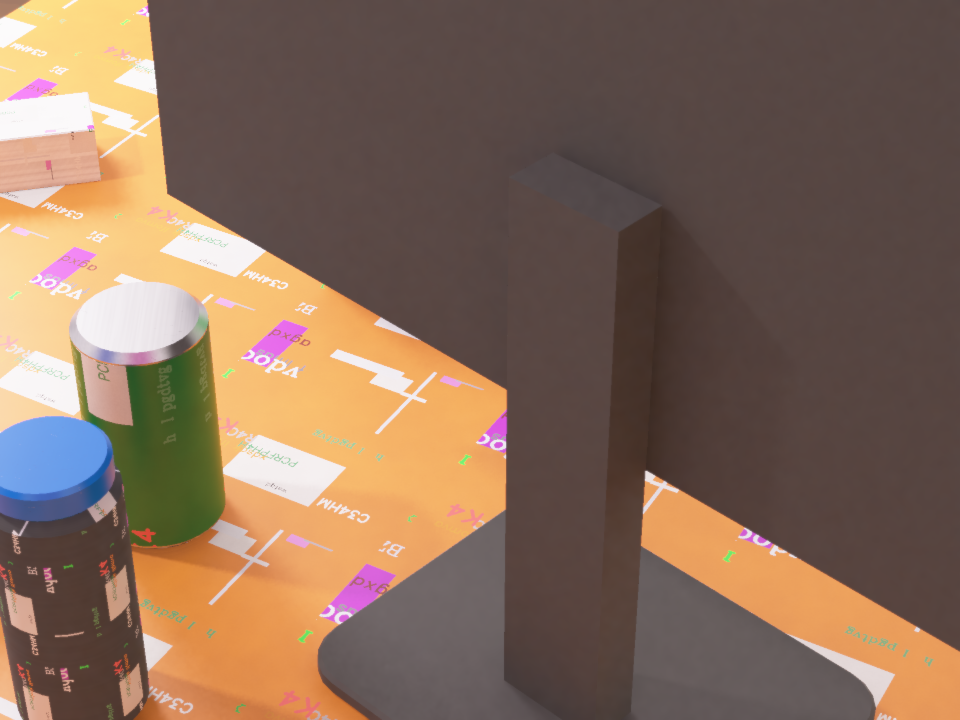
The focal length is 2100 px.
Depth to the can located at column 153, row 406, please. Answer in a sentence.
The can located at column 153, row 406 sits 98.9 cm from the camera.
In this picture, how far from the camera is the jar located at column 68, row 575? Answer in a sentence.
Along the camera's viewing axis, the jar located at column 68, row 575 is 87.7 cm out.
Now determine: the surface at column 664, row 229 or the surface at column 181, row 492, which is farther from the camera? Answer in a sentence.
Measured from the camera, the farther of the surface at column 664, row 229 and the surface at column 181, row 492 is the surface at column 181, row 492.
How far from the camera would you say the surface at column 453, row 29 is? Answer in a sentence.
The surface at column 453, row 29 lies at roughly 82.5 cm from the camera.
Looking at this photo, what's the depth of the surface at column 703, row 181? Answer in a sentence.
In this image, the depth of the surface at column 703, row 181 is roughly 76.4 cm.
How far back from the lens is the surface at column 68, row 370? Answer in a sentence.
The distance between the lens and the surface at column 68, row 370 is 116.5 cm.
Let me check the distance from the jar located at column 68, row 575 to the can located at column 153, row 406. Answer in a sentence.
The segment joining the jar located at column 68, row 575 and the can located at column 153, row 406 has a length of 13.2 cm.
